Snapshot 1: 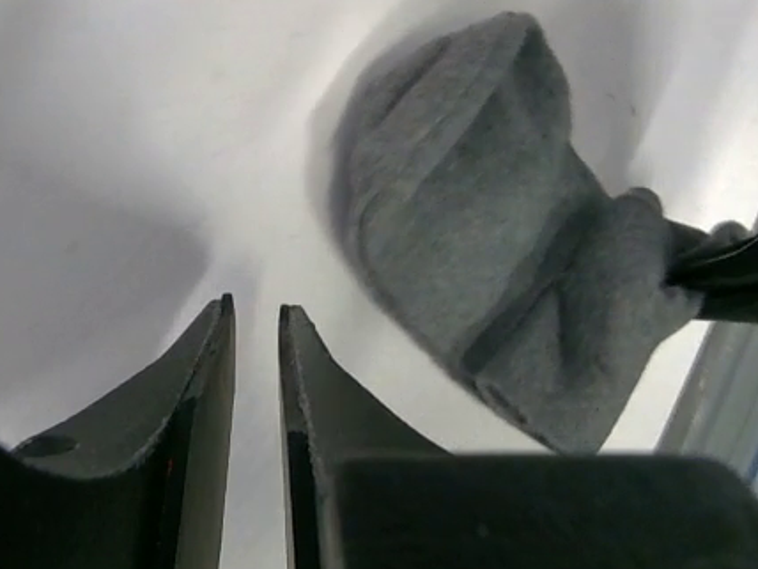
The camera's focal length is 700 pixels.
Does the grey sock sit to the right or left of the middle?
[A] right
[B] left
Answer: A
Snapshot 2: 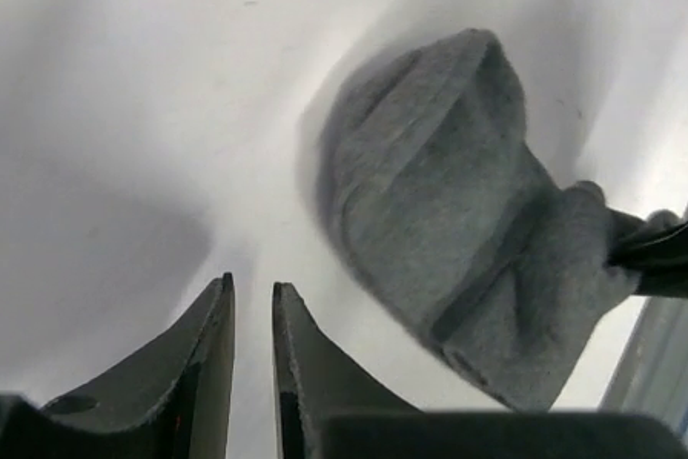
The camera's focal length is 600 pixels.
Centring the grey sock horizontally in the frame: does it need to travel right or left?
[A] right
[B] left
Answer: B
